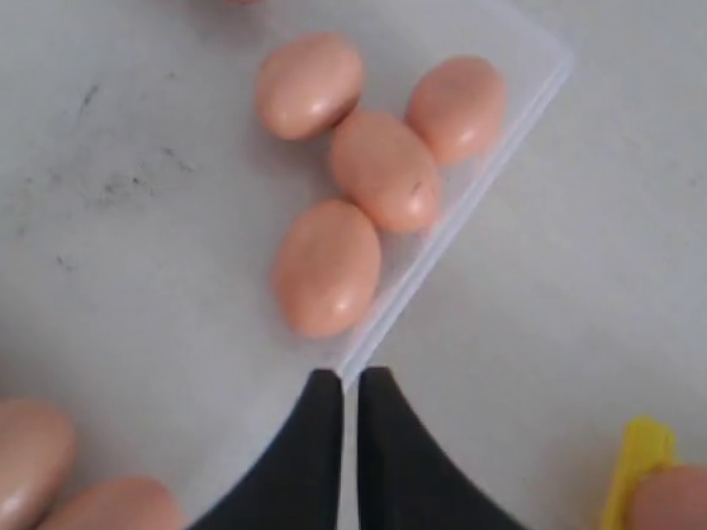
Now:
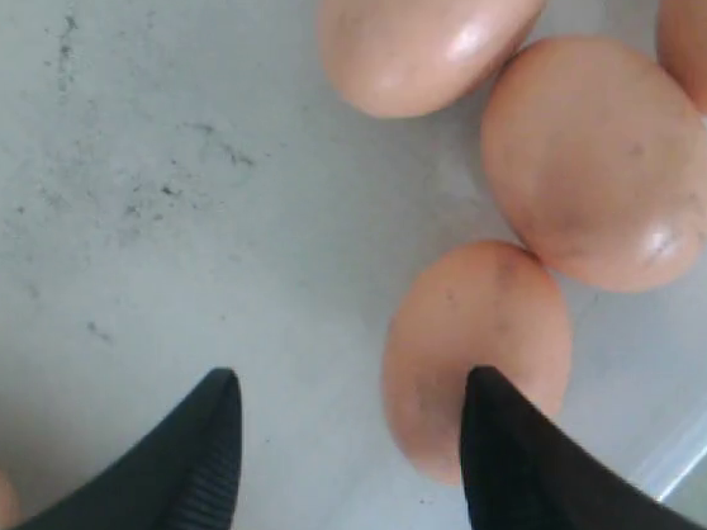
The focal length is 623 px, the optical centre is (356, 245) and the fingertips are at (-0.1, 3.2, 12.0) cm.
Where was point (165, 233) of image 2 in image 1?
[128, 206]
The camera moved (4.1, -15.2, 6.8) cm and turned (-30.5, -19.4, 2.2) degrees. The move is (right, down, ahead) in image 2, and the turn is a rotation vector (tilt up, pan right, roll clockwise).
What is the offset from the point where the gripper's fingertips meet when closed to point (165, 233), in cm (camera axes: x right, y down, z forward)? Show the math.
In image 1: (128, 206)
Lens distortion: small
Without the rotation = (128, 206) rotated by (30.5, 19.4, -2.2) degrees = (324, -156)
Shift in y = -156 − 233 = -389 px
Pixels from centre = -156 − 245 = -401 px
Depth = (focal length × move down − pixels from centre × move ahead) ÷ shift = (623 × (-15.2) − (-401) × 6.8) ÷ (-389) = (-9469.6 − (-2726.8)) ÷ (-389) = -6742.8 ÷ (-389) = 17.3 cm
Right of the camera = (x − centre x) × depth ÷ focal length = (165 − 356) × 17.3 ÷ 623 = -5.3 cm
Down from the camera = (y − centre y) × depth ÷ focal length = (233 − 245) × 17.3 ÷ 623 = -0.3 cm
Offset = (right, down, depth) − fingertips = (-5.3, -0.3, 17.3) − (-0.1, 3.2, 12.0) = (-5.2, -3.5, 5.3) cm
Between the fingers? no
